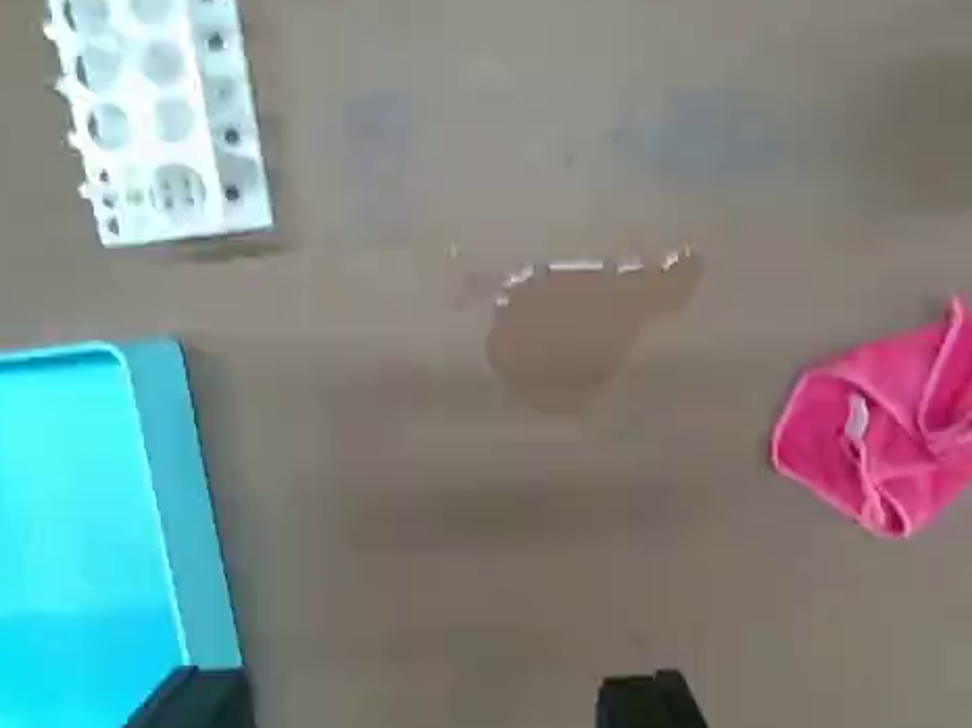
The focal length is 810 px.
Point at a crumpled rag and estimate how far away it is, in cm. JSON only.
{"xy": [916, 414], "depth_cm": 52.9}
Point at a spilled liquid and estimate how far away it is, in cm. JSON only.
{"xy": [585, 318], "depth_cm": 53.3}
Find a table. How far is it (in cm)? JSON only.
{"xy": [436, 528], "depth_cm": 57.1}
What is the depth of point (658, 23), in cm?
48.8
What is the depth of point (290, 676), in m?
0.603
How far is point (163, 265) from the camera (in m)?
0.529
